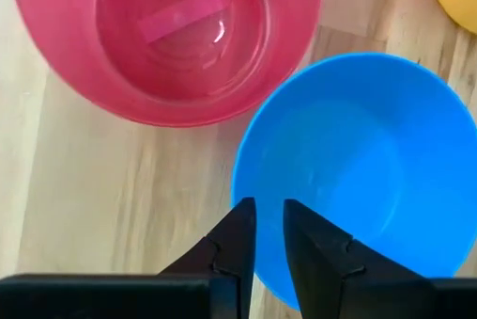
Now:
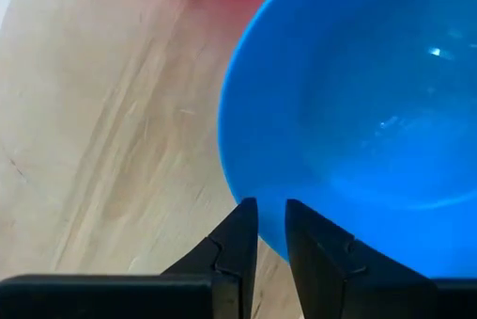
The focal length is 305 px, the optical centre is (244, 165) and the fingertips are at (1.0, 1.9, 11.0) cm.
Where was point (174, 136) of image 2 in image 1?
[178, 210]
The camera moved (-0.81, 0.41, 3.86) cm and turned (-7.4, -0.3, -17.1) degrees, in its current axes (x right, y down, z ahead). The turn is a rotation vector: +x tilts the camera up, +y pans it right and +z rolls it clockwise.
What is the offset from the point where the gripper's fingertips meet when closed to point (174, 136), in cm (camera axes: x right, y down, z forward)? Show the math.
Same point in image 1: (178, 210)
Lens distortion: small
With the camera's turn undone = (178, 210) rotated by (7.4, 0.3, 17.1) degrees = (176, 150)
Shift in y = 150 - 136 = 14 px
Pixels from centre = 150 - 165 = -15 px
Depth = (focal length * move down - pixels from centre * move ahead) / shift = (305 * 0.41 - (-15) * 3.86) / 14 = (125.05 - (-57.9)) / 14 = 182.95 / 14 = 13.1 cm
Right of the camera = (x - centre x) * depth / focal length = (174 - 244) * 13.1 / 305 = -3.0 cm
Down from the camera = (y - centre y) * depth / focal length = (136 - 165) * 13.1 / 305 = -1.2 cm
From the fingertips = (right, down, depth) - fingertips = (-3.0, -1.2, 13.1) - (1.0, 1.9, 11.0) = (-4.0, -3.1, 2.1) cm
Between the fingers? no
